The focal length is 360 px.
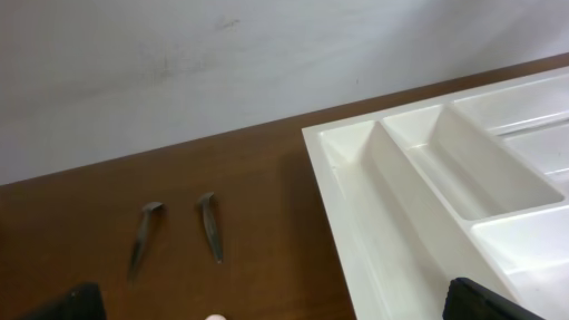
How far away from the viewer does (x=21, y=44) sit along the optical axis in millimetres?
542

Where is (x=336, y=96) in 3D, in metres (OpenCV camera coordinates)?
(0.088, -0.107, 0.617)

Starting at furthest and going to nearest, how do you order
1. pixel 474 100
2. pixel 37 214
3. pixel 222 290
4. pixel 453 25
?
pixel 453 25 > pixel 37 214 > pixel 474 100 > pixel 222 290

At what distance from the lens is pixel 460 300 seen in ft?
0.291

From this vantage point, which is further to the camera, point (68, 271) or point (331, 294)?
point (68, 271)

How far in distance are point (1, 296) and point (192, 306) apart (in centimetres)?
23.6

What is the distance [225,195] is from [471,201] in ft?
0.905

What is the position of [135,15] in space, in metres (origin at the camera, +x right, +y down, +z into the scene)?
(-0.222, -0.215, 0.536)

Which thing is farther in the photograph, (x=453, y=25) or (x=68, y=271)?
(x=453, y=25)

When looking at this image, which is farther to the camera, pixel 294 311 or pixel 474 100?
pixel 474 100

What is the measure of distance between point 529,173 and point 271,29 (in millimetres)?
402

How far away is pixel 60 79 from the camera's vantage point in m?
0.568

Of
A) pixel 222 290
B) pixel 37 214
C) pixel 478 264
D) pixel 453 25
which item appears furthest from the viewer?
pixel 453 25

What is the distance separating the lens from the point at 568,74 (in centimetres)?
42.9

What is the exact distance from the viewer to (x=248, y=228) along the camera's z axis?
0.389 meters

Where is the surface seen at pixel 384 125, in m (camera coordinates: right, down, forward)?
(0.117, -0.040, 0.427)

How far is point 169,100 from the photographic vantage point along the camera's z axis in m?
0.597

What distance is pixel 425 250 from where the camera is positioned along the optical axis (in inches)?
12.16

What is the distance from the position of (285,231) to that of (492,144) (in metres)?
0.217

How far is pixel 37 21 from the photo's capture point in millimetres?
530

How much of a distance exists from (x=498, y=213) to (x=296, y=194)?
0.669ft

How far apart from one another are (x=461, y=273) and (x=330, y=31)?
421mm

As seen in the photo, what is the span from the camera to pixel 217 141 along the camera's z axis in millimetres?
604
